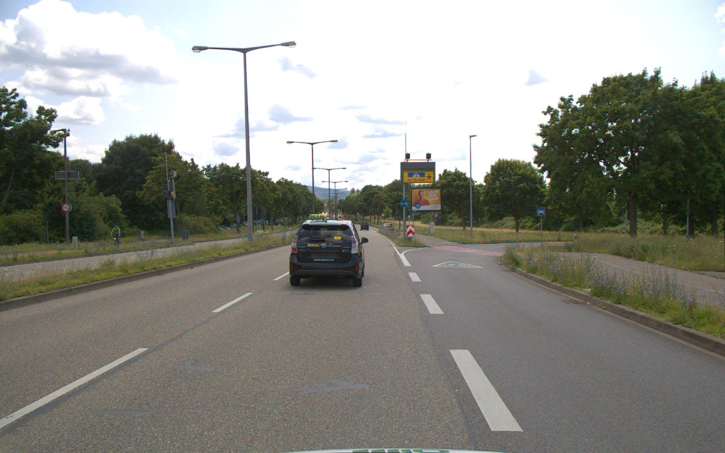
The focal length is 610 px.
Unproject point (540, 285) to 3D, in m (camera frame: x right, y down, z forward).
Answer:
(4.35, 1.50, 15.44)

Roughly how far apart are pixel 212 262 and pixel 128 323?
1335 cm

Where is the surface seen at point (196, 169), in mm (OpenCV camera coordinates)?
(-18076, -5349, 64139)

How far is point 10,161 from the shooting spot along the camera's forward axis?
44.1 metres

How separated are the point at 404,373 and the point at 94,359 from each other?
3341mm

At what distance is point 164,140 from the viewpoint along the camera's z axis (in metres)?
78.2

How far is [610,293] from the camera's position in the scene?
39.5 feet

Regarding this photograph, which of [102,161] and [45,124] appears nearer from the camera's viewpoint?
[45,124]

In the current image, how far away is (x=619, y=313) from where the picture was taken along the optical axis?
10563 mm

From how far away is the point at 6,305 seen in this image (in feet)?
33.3

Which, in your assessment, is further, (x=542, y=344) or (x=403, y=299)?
(x=403, y=299)

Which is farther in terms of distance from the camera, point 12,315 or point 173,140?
point 173,140

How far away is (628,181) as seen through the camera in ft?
145

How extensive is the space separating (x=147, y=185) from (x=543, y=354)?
5983cm

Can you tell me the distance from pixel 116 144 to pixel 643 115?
5954cm

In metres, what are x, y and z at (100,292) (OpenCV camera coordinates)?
(-5.54, 1.37, 12.62)

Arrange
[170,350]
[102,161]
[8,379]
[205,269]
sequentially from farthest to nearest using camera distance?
[102,161] > [205,269] > [170,350] > [8,379]

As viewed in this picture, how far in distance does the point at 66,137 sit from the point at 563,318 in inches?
1846

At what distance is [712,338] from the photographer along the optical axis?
7955mm

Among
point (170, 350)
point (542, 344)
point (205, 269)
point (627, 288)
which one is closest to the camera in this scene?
point (170, 350)

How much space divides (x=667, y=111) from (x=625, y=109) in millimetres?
3207

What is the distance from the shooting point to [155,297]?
11.9 meters

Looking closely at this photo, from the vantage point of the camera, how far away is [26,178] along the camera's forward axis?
4922 centimetres
